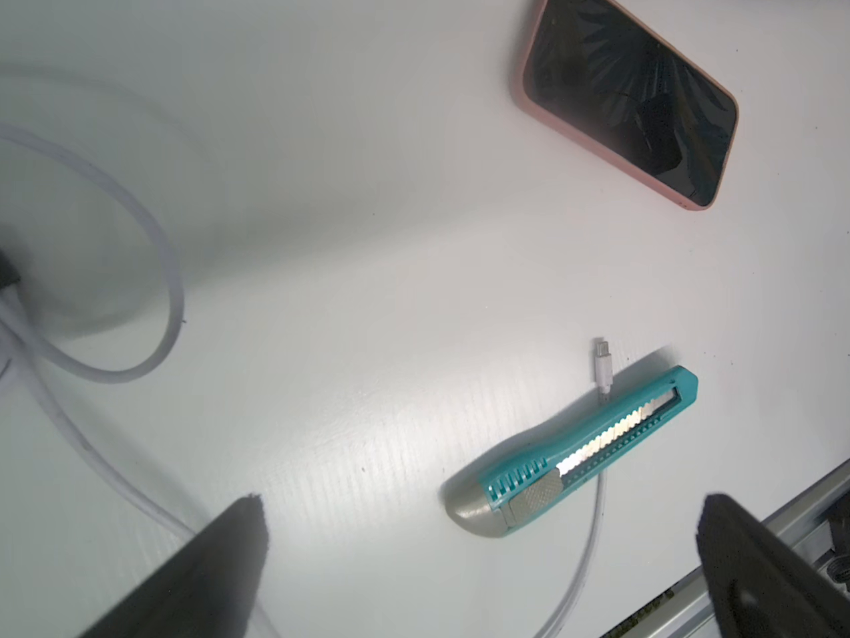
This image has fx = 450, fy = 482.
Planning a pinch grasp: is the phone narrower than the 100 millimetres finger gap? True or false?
true
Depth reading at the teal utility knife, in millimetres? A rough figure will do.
~225 millimetres
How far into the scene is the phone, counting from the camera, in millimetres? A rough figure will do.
~245 millimetres
